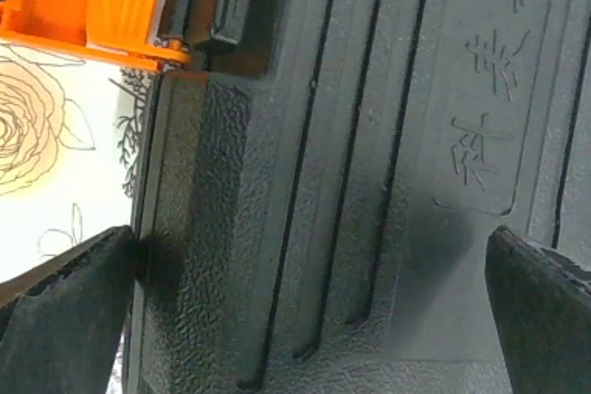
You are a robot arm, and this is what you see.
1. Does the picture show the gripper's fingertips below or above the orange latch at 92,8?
below
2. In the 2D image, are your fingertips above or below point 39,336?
above
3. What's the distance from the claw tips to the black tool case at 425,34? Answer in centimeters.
5.7 cm
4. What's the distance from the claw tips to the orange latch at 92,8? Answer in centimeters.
8.0 cm
